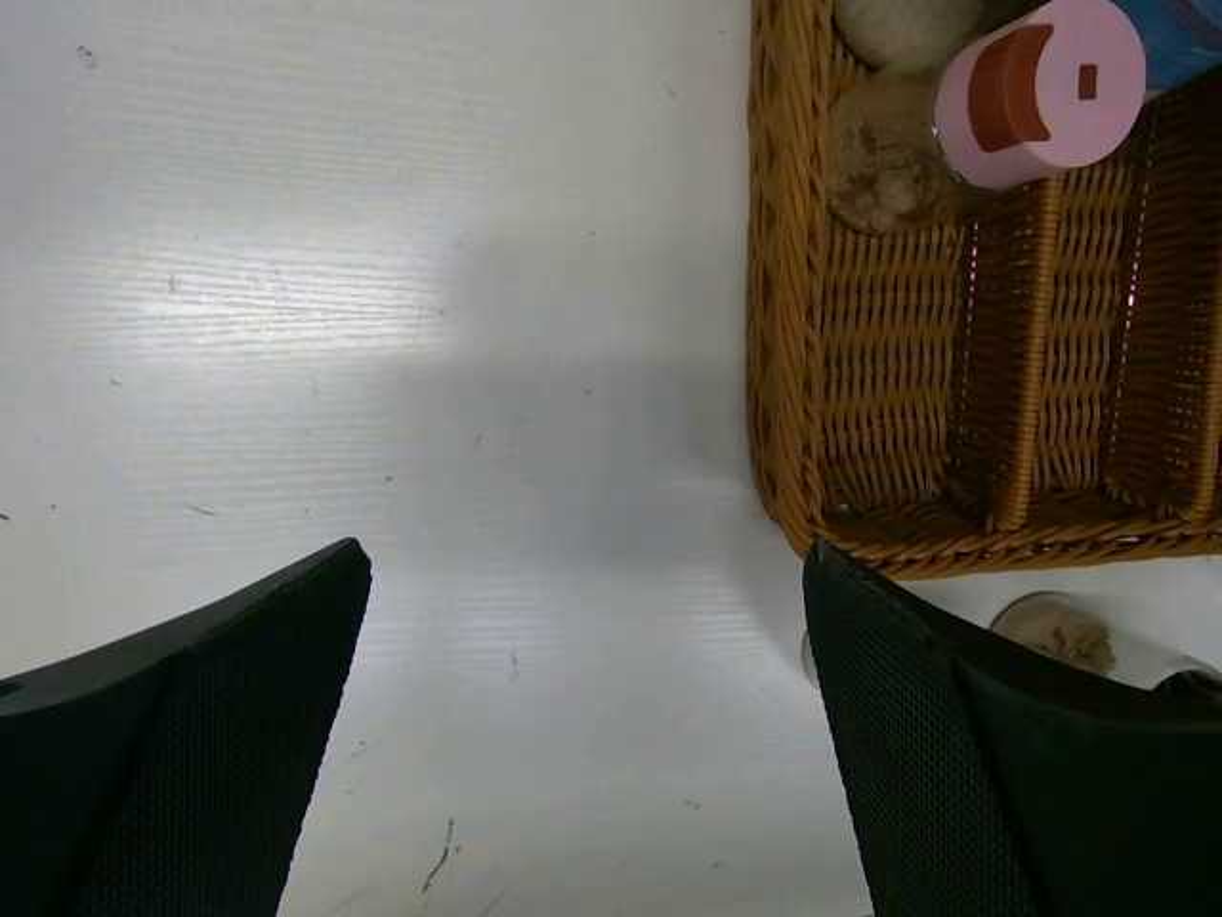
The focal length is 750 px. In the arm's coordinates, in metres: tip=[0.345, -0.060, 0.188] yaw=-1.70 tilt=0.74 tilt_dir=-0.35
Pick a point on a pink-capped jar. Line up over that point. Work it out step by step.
Pink-capped jar: at (1041, 96)
Where the gripper would land: (517, 439)
Gap right in the image ≈ 0.141 m
Gap up in the image ≈ 0.110 m
Image right, in the arm's axes = (cos(yaw), sin(yaw)) = (cos(-1.70), sin(-1.70)) = (-0.129, -0.992)
Image up, in the arm's axes = (-sin(yaw), cos(yaw)) = (0.992, -0.129)
Move = gap right × image right + gap up × image up = 0.141 × (-0.129, -0.992) + 0.110 × (0.992, -0.129) = (0.091, -0.154) m
New position = tip + move = (0.345, -0.060) + (0.091, -0.154) = (0.436, -0.214) m
Distance to move = √(0.091² + (-0.154)²) = 0.179 m
Lined up before the move (within 0.02 m)? 0.179 ≥ 0.02, so no
